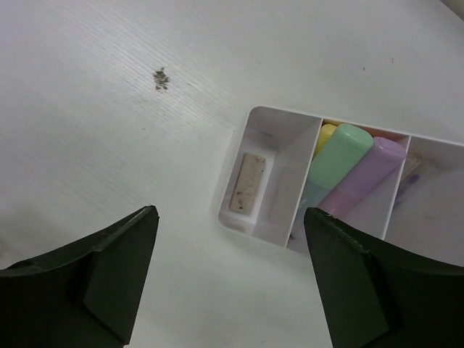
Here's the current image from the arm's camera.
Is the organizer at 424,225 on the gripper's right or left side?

right

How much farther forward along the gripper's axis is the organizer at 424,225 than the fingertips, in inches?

0.9 inches

